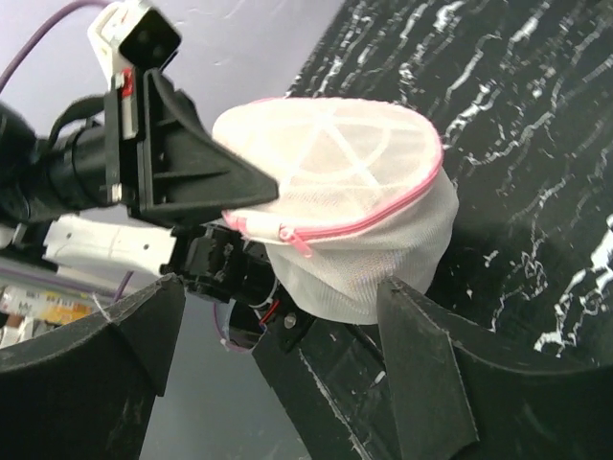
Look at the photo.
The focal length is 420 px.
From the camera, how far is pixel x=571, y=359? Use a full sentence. The estimated depth of pixel x=571, y=359 from the camera is 11.4 in.
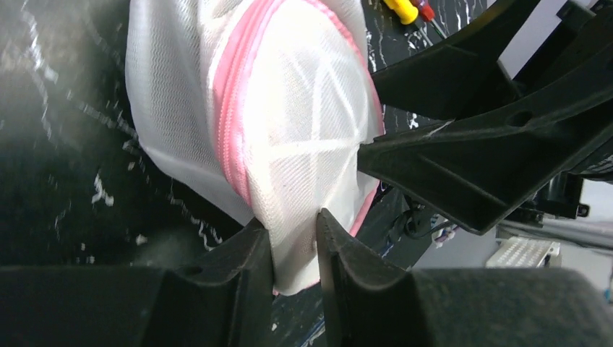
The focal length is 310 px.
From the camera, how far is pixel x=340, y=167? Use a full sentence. The estimated depth of pixel x=340, y=167 from the camera is 5.9 in.
